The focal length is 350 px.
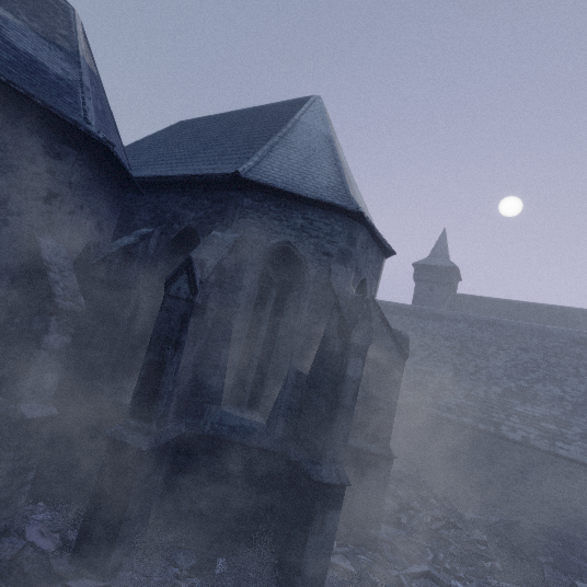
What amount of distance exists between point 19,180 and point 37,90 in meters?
1.68

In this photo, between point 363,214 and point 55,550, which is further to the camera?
point 363,214

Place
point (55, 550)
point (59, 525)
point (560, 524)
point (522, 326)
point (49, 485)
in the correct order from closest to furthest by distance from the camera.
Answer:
point (55, 550)
point (59, 525)
point (49, 485)
point (560, 524)
point (522, 326)

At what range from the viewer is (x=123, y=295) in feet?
26.5

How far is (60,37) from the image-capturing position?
7667 mm

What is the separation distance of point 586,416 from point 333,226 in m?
16.0

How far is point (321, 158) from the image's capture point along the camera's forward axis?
8.92 metres

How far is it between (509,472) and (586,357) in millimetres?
8109

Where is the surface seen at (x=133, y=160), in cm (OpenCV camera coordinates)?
(-532, -443, 1108)

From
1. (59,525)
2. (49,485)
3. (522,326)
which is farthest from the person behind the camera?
(522,326)

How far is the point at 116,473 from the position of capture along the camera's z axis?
5.45 meters

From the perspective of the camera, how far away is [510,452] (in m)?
15.9

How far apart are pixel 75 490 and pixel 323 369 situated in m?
5.50

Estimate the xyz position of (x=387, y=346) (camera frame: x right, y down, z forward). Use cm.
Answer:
(251, 140, 973)

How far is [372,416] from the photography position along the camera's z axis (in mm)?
9500

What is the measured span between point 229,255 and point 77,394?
177 inches

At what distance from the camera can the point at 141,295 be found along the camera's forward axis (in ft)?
27.3

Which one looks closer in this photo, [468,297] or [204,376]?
[204,376]

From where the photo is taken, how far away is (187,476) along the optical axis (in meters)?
6.61

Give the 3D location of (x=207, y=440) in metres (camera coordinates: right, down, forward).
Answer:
(-1.64, 2.75, 6.73)

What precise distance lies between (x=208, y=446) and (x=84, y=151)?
21.1 ft

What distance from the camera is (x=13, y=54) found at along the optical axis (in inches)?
232

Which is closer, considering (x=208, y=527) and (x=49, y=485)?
(x=208, y=527)
